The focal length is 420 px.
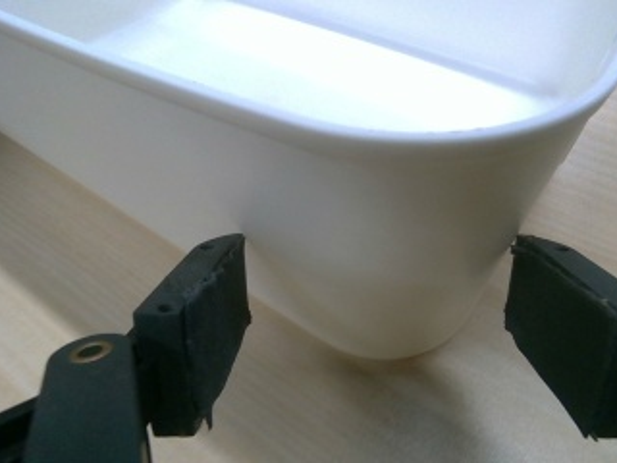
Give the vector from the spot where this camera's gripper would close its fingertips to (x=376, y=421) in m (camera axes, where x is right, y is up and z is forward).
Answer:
(0.003, -0.050, 0.012)

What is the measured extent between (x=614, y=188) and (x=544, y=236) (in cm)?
4.6

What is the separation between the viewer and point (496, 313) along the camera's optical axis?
14.1 cm

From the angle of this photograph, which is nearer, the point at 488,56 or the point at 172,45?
the point at 488,56

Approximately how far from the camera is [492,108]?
0.19 m

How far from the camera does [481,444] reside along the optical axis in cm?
11.7

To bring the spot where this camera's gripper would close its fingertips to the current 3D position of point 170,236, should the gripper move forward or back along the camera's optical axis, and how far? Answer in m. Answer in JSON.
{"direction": "forward", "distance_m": 0.050}

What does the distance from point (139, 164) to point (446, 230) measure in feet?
0.26

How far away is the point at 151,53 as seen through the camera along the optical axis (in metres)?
0.25

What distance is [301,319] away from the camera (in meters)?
0.14

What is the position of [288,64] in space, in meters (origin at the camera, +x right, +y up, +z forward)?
(-0.011, 0.090, 0.228)

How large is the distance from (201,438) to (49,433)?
8.3 centimetres

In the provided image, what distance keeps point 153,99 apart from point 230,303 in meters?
0.04

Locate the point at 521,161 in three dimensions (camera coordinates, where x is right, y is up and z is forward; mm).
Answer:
(32, 10, 60)

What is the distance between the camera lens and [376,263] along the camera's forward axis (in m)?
0.09

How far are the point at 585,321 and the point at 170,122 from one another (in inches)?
3.28

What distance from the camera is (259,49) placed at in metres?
0.24

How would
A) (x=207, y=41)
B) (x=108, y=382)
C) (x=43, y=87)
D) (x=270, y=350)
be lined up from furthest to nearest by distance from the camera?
(x=207, y=41) > (x=270, y=350) > (x=43, y=87) > (x=108, y=382)

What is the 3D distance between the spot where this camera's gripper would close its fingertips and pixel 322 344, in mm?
43

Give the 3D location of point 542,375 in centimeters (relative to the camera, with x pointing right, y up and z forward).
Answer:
(4.7, -2.9, 8.1)

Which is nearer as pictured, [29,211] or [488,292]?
[488,292]

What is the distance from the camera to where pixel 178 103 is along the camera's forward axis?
75 millimetres

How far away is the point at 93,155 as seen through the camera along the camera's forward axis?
5.56 inches

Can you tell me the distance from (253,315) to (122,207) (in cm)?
7.4

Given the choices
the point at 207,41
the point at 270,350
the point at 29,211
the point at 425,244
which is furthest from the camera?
the point at 207,41

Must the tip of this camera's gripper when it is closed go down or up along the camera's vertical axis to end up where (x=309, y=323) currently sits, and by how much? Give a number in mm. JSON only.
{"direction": "down", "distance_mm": 23}

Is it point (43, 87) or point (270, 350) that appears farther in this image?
point (270, 350)
